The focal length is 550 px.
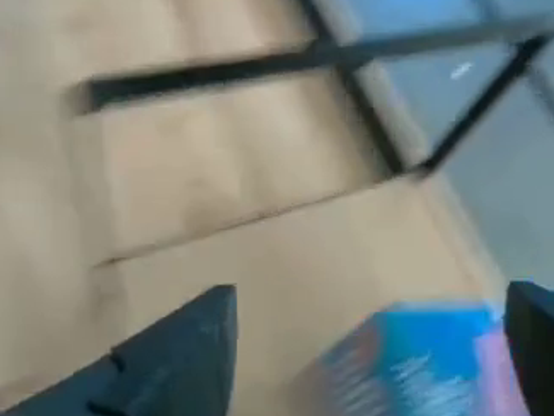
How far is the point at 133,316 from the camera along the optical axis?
10.78 inches

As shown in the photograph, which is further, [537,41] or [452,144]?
[452,144]

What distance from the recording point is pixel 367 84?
413 mm

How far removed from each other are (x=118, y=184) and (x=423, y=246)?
0.191 m

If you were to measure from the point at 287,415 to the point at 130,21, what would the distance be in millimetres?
295

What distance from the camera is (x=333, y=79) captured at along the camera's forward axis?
431 mm

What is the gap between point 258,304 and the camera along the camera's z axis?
291 millimetres

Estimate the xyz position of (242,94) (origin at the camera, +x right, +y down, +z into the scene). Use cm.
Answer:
(-2.3, -8.2, 40.5)

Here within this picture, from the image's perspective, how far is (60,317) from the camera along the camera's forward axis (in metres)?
0.309

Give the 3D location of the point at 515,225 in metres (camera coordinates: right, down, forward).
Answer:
(0.673, 0.050, 1.502)

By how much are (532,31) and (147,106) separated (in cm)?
24.9

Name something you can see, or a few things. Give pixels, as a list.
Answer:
- blue carton [430, 404]

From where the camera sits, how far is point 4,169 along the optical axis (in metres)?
0.339

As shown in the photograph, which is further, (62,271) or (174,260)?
(62,271)

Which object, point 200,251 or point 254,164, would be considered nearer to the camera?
point 200,251

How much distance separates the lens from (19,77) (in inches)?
14.52

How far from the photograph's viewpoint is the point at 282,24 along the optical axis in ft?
1.458

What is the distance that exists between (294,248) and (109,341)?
11.2 centimetres
